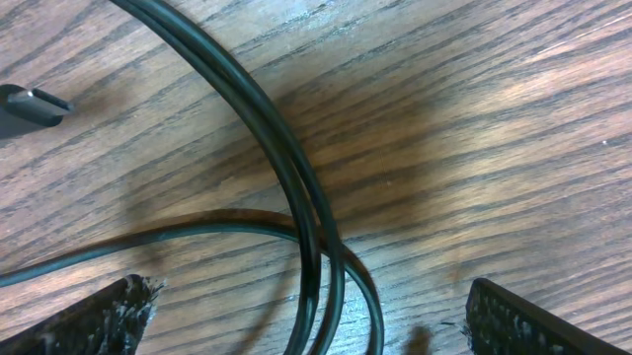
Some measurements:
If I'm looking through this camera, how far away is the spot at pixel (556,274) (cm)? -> 10.4
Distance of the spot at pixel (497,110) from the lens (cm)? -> 9.1
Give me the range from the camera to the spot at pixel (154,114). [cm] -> 9.4
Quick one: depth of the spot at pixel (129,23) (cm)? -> 8.7
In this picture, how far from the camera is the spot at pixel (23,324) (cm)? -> 11.5
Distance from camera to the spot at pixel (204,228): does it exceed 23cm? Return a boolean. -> False
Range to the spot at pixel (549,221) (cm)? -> 9.9
